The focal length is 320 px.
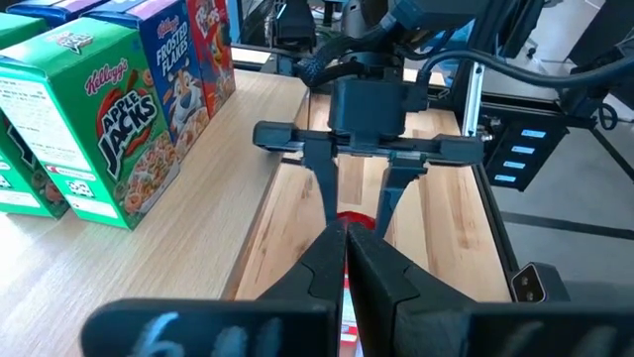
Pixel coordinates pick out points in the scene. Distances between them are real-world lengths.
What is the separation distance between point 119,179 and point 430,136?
52.6cm

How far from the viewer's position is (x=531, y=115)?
0.651 m

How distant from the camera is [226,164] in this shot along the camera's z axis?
293 millimetres

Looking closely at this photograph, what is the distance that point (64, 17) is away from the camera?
20.9cm

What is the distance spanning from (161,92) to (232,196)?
0.096 metres

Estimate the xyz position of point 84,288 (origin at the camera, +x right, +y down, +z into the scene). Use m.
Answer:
(-0.146, 0.067, 0.198)

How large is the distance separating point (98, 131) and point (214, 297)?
0.398 feet

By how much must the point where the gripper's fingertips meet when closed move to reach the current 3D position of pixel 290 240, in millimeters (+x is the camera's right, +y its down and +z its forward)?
(-47, 57, 304)

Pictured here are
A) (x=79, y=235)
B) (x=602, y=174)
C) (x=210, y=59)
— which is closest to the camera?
(x=79, y=235)

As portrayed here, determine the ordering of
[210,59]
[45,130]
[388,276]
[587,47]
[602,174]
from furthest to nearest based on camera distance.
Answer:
[587,47]
[602,174]
[210,59]
[45,130]
[388,276]

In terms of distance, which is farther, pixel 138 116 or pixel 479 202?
pixel 479 202

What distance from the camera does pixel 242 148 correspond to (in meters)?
0.312

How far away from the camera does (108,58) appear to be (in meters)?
0.184

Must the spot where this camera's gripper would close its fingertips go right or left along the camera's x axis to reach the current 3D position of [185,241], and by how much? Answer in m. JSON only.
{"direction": "left", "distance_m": 0.106}

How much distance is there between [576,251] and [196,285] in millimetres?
1859

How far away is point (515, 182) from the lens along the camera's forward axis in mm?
757

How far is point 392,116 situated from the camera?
0.247 metres

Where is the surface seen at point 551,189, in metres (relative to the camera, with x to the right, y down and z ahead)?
(1.325, 0.050, 1.816)

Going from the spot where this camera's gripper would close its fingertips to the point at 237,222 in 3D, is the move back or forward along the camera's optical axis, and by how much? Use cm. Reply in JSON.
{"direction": "forward", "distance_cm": 13.6}

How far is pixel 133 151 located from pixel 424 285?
21.8 centimetres

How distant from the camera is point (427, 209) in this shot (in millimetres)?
469

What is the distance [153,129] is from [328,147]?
0.135m

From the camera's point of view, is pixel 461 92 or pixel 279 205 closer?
pixel 279 205

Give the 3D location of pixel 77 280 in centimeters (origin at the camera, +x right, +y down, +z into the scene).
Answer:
(-15.3, 6.3, 20.1)

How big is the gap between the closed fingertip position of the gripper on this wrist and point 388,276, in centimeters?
4.2

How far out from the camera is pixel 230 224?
243 millimetres

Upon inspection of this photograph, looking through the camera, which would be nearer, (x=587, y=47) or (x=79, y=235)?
(x=79, y=235)
